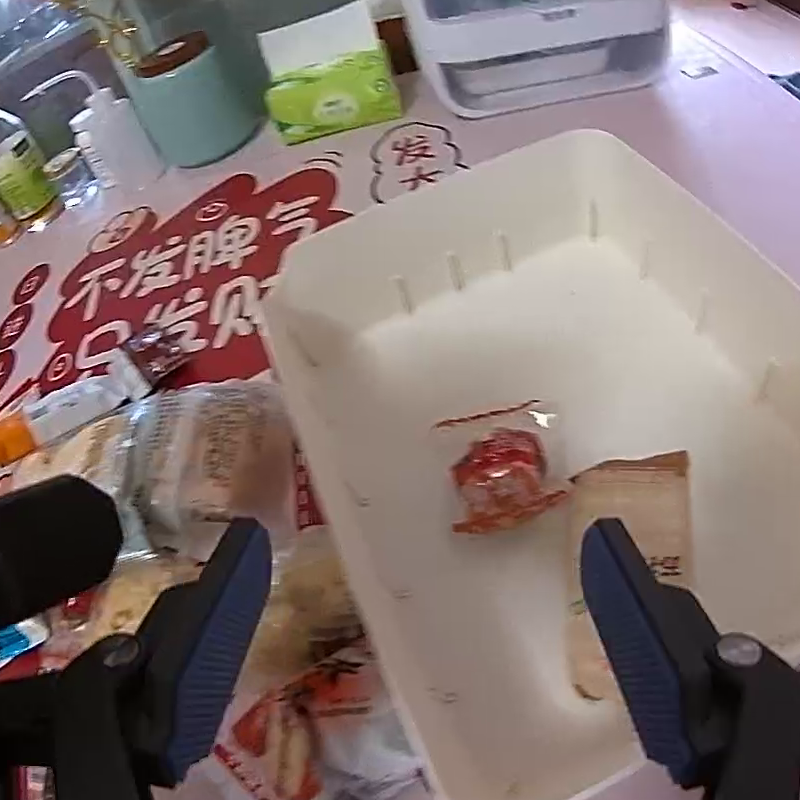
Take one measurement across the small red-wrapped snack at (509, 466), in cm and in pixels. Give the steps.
Physical size ≈ 5.0 cm
Opposite edges: (451, 477), (551, 459)
Size in pixels = √((551 − 451)² + (477 − 459)²) = 102 px
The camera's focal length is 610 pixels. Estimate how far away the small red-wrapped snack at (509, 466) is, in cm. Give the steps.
Depth = focal length × physical size ÷ size in pixels = 610 × 5.0 ÷ 102 = 29.9 cm
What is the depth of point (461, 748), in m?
0.231
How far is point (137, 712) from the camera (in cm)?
6.7
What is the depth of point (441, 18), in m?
0.465
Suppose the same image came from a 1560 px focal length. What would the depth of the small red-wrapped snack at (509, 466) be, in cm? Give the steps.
Depth = focal length × physical size ÷ size in pixels = 1560 × 5.0 ÷ 102 = 76.5 cm
